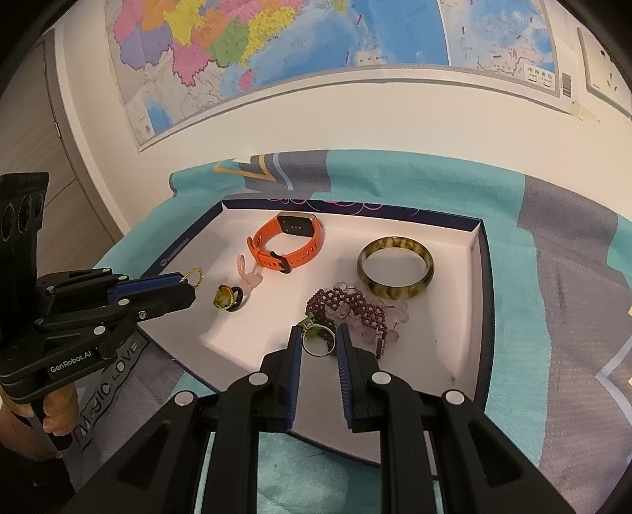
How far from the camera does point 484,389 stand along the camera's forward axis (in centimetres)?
8.5

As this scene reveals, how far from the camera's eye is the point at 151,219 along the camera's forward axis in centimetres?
41.8

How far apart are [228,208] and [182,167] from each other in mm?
336

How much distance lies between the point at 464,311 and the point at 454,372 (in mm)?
47

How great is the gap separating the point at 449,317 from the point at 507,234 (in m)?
0.125

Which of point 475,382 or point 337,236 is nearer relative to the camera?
point 475,382

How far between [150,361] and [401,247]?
0.249 m

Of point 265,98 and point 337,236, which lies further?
point 265,98

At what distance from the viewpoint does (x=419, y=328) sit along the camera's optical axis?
0.148 meters

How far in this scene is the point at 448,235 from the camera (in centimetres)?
18.8

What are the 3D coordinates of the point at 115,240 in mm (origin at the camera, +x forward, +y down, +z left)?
(1037, -195, 1178)

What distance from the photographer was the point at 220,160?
1.351 ft

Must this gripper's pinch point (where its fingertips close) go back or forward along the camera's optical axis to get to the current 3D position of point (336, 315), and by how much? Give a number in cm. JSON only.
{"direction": "forward", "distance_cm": 2.5}

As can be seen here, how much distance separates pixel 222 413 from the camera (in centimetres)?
6.0

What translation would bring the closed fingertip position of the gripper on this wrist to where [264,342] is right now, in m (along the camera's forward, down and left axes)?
(0.036, 0.013, 0.039)

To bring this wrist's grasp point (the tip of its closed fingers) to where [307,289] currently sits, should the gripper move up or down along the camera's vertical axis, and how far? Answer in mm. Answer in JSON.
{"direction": "up", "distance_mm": 24}

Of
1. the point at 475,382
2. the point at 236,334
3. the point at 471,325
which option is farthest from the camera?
the point at 236,334

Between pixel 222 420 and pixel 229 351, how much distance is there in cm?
11.5

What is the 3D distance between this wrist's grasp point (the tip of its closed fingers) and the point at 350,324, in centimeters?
2.7

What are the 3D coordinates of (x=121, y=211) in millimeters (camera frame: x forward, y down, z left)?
(1002, -349, 1105)

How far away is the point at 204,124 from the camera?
1.185ft

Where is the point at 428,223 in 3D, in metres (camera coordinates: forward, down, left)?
(0.192, -0.043, -0.096)

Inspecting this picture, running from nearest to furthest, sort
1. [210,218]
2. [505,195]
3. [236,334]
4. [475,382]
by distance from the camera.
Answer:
[475,382] < [236,334] < [505,195] < [210,218]

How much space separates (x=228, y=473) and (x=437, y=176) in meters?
0.302

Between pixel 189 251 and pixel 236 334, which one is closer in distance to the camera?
pixel 236 334

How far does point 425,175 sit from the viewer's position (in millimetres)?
247

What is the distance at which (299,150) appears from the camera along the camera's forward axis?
32.7 centimetres
